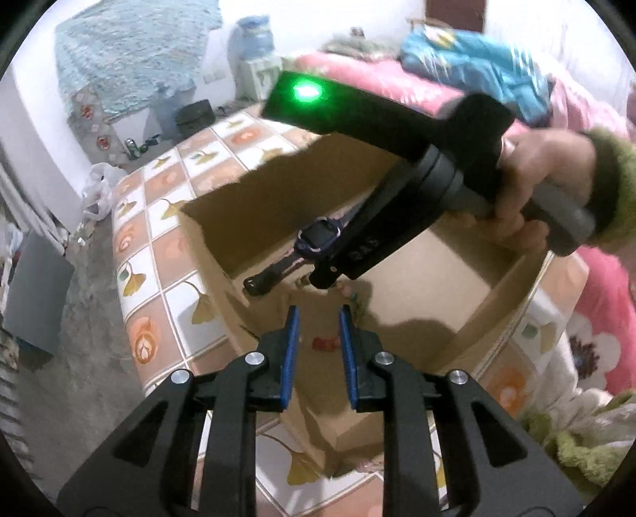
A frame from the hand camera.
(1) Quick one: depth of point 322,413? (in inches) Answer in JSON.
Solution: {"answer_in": 7.3}
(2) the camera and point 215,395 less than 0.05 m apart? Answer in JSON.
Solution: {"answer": false}
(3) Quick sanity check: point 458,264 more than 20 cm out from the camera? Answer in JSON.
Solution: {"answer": true}
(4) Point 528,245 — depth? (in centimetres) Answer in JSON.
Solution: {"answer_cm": 10.9}
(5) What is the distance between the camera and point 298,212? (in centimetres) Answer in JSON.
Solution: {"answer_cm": 27.3}
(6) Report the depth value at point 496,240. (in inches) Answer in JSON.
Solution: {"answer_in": 4.9}
